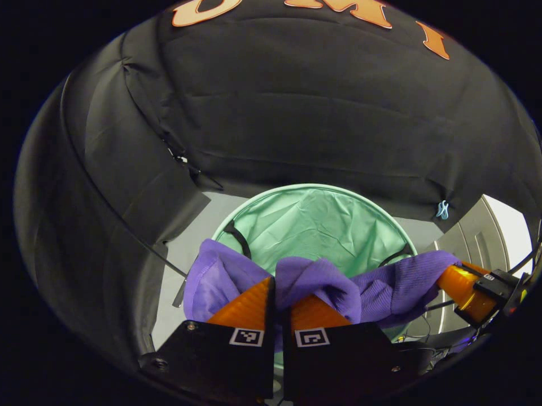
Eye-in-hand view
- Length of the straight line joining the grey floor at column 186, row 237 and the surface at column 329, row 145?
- 777mm.
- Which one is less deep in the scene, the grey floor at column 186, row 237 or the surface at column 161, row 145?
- The surface at column 161, row 145.
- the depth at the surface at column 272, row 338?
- 67mm.
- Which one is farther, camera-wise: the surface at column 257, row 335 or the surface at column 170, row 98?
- The surface at column 170, row 98.
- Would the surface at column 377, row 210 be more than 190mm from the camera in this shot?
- Yes.
